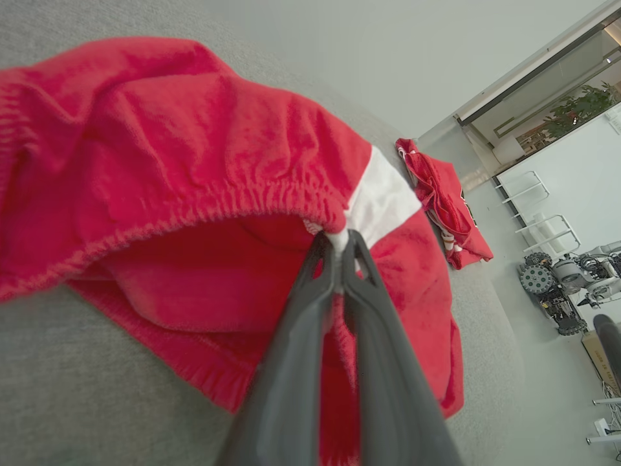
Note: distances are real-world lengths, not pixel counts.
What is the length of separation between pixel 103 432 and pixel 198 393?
3.3cm

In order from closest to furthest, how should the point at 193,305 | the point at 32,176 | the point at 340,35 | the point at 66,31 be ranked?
1. the point at 32,176
2. the point at 193,305
3. the point at 66,31
4. the point at 340,35

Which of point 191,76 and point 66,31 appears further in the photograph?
point 66,31

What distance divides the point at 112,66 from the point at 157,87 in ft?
0.050

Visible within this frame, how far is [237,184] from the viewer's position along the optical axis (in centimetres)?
8.8

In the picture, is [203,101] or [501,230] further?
[501,230]

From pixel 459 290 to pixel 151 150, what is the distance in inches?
14.64

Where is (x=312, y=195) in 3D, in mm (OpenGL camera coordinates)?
(1, 11, -92)

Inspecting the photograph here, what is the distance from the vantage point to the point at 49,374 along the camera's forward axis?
100 millimetres

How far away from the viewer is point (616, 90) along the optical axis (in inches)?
120.01

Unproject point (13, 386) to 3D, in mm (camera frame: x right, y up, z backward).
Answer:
(-87, -45, -93)

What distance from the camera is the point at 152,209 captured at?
0.275 ft

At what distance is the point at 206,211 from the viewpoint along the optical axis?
0.084 m

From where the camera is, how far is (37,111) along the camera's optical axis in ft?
0.256

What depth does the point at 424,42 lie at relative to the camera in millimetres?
739

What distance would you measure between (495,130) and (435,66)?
3967 millimetres

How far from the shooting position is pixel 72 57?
3.40 inches

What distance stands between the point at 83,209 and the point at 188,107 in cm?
3.9

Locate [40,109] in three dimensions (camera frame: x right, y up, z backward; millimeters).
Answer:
(-67, 31, -78)

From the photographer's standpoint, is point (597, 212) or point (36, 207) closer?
point (36, 207)

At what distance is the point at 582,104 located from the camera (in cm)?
333.5

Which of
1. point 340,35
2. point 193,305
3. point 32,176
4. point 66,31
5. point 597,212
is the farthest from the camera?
point 597,212

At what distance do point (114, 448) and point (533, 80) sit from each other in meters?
4.741
